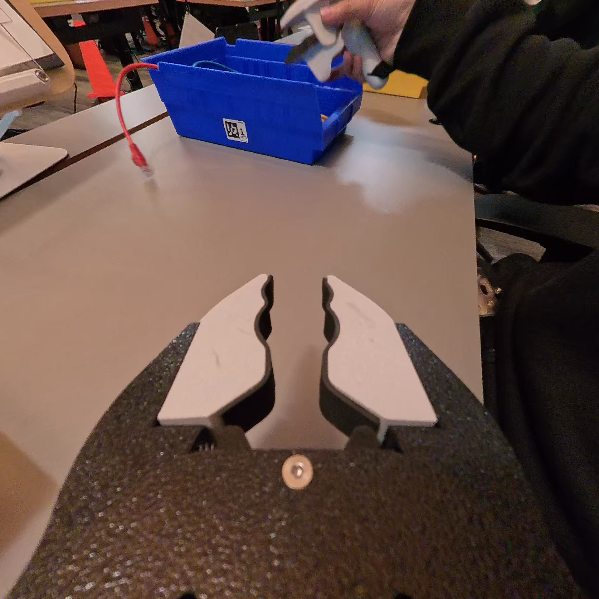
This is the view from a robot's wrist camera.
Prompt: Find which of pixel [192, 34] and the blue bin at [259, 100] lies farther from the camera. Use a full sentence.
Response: Of pixel [192, 34] and the blue bin at [259, 100], the camera is farther from pixel [192, 34].

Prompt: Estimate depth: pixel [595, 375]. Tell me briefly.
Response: In camera coordinates, pixel [595, 375] has a depth of 17.9 cm.

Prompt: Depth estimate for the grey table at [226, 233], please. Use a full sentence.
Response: The camera sees the grey table at [226, 233] at a depth of 29.7 cm.

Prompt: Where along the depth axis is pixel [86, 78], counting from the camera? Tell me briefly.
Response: The z-distance from the camera to pixel [86, 78] is 312.6 cm.

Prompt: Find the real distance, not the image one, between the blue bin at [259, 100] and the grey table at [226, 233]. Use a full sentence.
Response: In the real scene, the blue bin at [259, 100] and the grey table at [226, 233] are separated by 20.0 cm, point to point.

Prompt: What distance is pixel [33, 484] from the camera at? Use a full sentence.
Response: From where the picture was taken, pixel [33, 484] is about 15.2 cm away.

